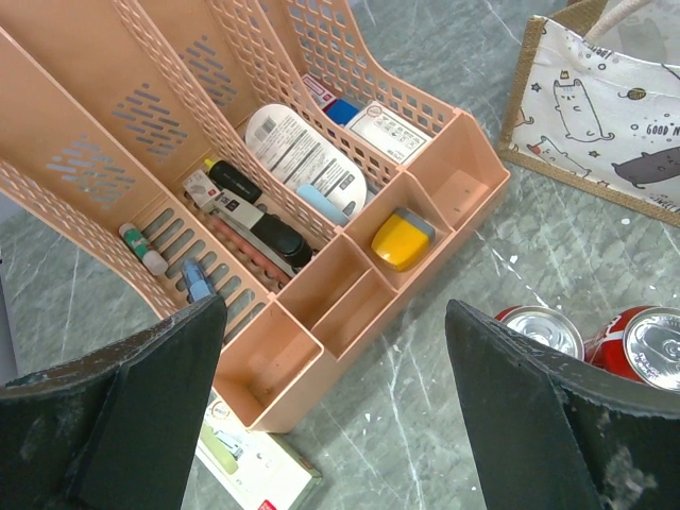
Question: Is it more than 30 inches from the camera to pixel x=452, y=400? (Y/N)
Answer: N.

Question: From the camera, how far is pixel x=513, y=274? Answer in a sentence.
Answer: The distance between the camera and pixel x=513, y=274 comes out to 15.7 inches.

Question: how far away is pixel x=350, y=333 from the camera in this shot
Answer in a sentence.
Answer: Along the camera's viewing axis, pixel x=350, y=333 is 15.7 inches out.

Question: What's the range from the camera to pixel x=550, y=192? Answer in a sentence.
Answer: The range from the camera to pixel x=550, y=192 is 16.8 inches.

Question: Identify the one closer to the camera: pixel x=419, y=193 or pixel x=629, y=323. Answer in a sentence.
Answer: Looking at pixel x=419, y=193 and pixel x=629, y=323, the camera sits closer to pixel x=629, y=323.

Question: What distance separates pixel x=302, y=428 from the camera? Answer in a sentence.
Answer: The distance between the lens and pixel x=302, y=428 is 15.0 inches.

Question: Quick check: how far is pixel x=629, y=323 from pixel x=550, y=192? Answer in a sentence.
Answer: The direct distance between pixel x=629, y=323 and pixel x=550, y=192 works out to 8.0 inches.

